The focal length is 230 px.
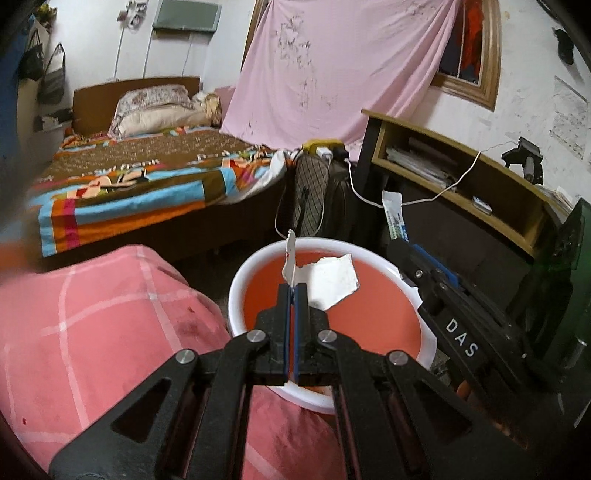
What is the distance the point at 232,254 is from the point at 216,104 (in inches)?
64.22

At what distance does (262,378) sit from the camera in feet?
0.214

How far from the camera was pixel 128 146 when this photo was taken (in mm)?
1070

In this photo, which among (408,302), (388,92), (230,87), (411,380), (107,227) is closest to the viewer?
(411,380)

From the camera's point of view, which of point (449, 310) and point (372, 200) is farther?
point (372, 200)

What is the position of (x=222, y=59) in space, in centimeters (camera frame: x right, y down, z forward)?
(-67.4, -170.6, 164.0)

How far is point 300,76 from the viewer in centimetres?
109.0

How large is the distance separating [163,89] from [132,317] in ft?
7.003

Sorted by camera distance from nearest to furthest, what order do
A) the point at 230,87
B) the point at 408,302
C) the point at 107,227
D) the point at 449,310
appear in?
1. the point at 449,310
2. the point at 408,302
3. the point at 107,227
4. the point at 230,87

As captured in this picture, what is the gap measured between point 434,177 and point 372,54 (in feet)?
2.415

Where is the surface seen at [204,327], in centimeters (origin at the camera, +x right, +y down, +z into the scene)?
(-7.7, 8.1, 17.7)

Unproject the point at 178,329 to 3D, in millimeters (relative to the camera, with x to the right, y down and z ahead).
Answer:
(-90, 74, 153)

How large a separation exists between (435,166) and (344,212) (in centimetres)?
33.5

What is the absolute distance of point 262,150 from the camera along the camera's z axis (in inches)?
41.36

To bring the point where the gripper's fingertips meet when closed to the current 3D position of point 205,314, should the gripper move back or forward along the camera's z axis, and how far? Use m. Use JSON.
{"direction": "forward", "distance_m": 0.059}

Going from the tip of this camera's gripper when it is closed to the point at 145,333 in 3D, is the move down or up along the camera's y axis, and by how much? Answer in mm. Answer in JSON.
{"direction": "down", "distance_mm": 40}

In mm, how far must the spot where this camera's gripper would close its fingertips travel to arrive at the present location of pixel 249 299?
152

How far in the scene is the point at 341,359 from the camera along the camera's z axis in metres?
0.065

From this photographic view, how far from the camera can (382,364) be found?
6.5 centimetres

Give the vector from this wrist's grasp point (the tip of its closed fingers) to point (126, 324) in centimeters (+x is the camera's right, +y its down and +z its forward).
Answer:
(-13.0, 3.5, 0.3)

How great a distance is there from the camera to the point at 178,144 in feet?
3.767

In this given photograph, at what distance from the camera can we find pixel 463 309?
2.78 inches

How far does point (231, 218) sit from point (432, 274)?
2.229 ft

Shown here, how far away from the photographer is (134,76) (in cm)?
143.3

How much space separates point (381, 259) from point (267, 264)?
18.5 centimetres

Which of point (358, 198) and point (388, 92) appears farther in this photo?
point (388, 92)

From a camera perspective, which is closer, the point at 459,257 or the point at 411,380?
the point at 411,380
